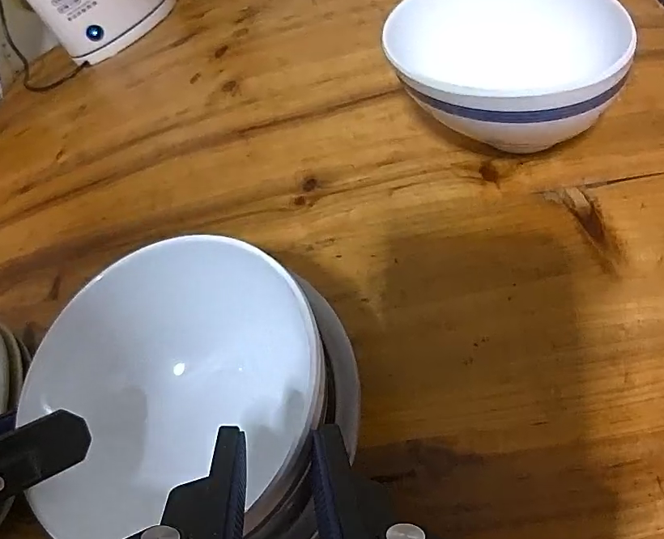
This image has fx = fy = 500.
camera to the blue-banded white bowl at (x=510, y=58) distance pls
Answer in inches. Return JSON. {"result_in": 9}
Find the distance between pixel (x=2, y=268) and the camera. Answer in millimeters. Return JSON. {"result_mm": 320}
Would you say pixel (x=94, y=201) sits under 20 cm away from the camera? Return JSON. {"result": false}
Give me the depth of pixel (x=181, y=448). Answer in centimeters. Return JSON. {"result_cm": 17}
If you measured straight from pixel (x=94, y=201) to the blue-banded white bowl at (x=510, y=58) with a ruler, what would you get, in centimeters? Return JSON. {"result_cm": 28}
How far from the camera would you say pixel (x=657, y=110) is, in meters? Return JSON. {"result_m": 0.21}
